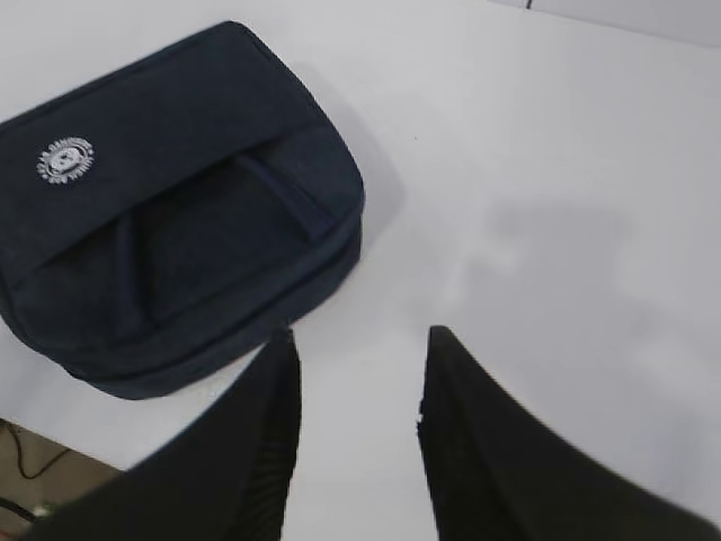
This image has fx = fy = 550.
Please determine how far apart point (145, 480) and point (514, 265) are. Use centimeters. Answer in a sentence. The distance separating point (145, 480) and point (514, 265) is roughly 42 centimetres.
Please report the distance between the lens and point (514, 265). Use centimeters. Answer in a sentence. The camera sees point (514, 265) at a depth of 46 centimetres.
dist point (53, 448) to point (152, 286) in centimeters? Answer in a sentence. Measured point to point, point (53, 448) and point (152, 286) are 17 centimetres apart.
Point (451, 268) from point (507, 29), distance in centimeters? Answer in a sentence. The distance from point (451, 268) to point (507, 29) is 32 centimetres.
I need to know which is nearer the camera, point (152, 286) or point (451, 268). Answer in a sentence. Measured from the camera, the closer of point (152, 286) and point (451, 268) is point (152, 286).
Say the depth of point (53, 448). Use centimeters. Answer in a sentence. The range from the camera to point (53, 448) is 39 centimetres.
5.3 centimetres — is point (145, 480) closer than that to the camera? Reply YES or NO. NO
